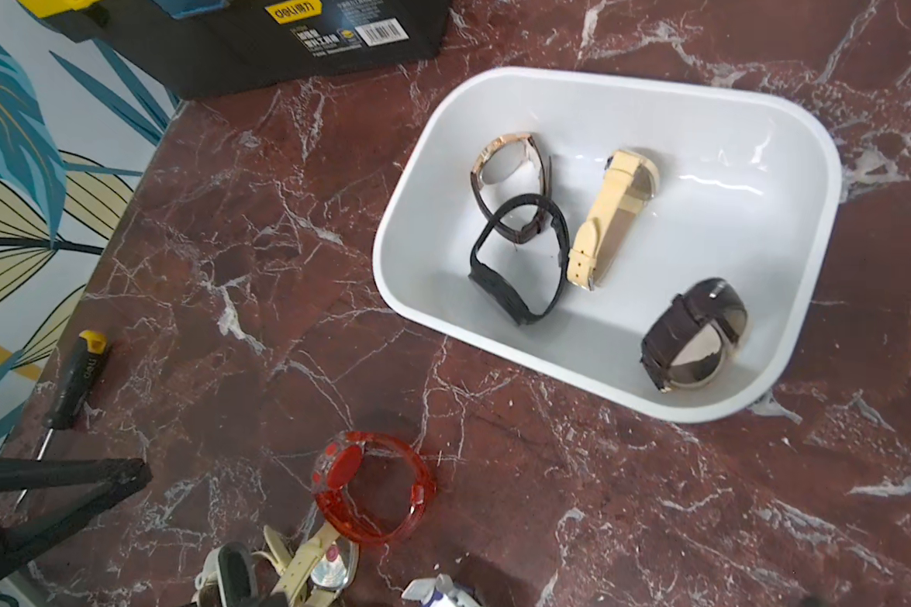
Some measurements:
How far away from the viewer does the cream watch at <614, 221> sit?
33.2cm
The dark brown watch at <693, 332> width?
6.1cm
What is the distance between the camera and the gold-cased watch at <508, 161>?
37.1cm
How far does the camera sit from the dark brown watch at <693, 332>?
25.3cm
